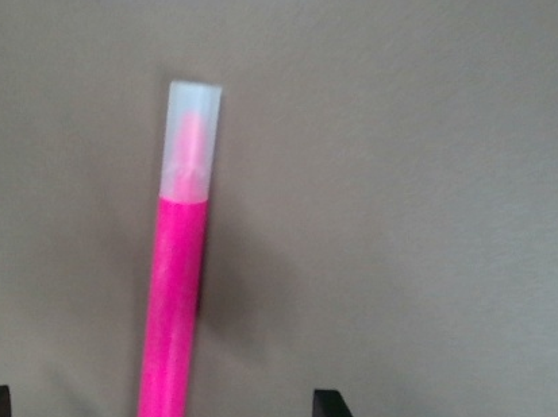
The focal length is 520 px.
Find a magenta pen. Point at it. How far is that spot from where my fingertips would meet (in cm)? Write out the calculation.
Where the fingertips would meet: pixel (167, 402), depth ≈ 16.4 cm
Magenta pen: pixel (193, 103), depth ≈ 16.0 cm
Ahead = object depth − fingertip depth = 16.0 − 16.4 = -0.4 cm
Right of the fingertips ≈ 0.8 cm
Down from the fingertips ≈ -9.3 cm
Total distance = √(ahead² + right² + down²) = √((-0.4)² + 0.8² + (-9.3)²) = 9.3 cm
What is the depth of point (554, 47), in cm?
14.9
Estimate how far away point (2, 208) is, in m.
0.18
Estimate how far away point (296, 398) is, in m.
0.18
